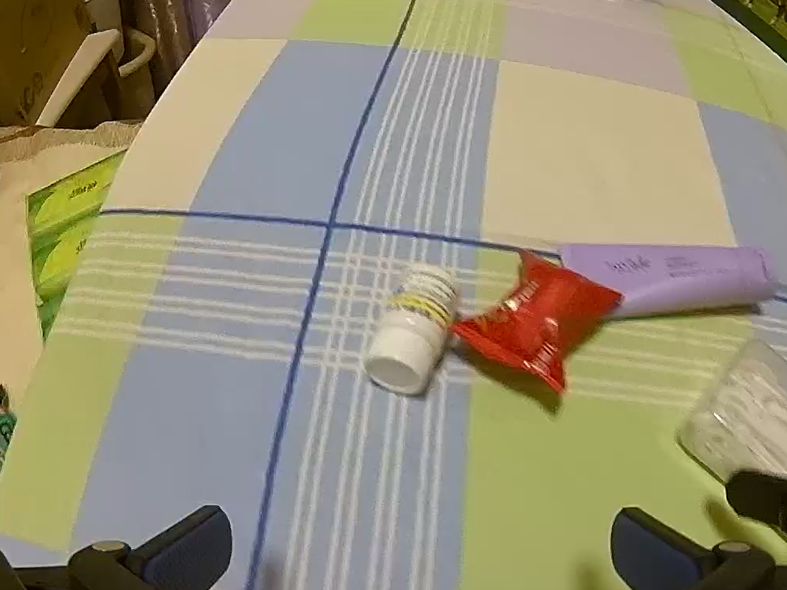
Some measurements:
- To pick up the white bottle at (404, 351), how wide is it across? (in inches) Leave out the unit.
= 1.0
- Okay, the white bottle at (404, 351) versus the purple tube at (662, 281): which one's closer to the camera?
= white bottle
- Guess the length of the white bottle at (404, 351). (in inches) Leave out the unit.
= 2.1
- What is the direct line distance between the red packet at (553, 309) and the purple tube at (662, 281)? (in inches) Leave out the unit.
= 2.7
